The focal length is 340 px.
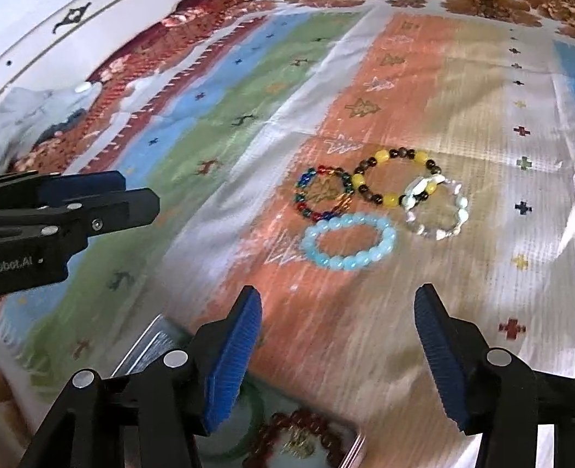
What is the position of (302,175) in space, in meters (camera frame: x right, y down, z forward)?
(0.015, -0.059, 0.336)

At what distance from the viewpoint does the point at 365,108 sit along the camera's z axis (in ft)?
1.25

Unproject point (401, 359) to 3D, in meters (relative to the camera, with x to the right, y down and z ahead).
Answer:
(0.075, 0.087, 0.208)

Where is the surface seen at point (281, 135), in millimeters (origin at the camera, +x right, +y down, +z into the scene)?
(-9, -115, 385)

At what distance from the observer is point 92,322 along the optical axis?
0.934 ft

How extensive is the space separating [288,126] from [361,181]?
0.14 meters

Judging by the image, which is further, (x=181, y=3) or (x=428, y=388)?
(x=181, y=3)

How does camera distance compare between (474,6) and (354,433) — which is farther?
(474,6)

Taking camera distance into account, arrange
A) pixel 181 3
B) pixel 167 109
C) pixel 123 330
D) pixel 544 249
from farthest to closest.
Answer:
1. pixel 181 3
2. pixel 167 109
3. pixel 123 330
4. pixel 544 249

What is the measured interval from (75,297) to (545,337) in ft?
1.43

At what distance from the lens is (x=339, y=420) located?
19.7 cm

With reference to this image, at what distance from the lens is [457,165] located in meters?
0.29

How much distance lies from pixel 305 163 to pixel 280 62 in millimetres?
263

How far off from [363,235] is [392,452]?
6.87 inches

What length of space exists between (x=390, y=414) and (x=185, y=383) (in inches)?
6.47

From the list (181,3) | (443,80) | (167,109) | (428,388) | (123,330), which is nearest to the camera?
(428,388)

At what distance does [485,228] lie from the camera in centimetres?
24.6

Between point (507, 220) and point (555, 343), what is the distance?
11.7cm

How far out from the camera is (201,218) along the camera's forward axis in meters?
0.33

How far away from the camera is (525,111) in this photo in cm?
30.9

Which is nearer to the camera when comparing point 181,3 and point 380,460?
point 380,460

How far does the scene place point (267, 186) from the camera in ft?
1.12

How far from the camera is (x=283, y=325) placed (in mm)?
250
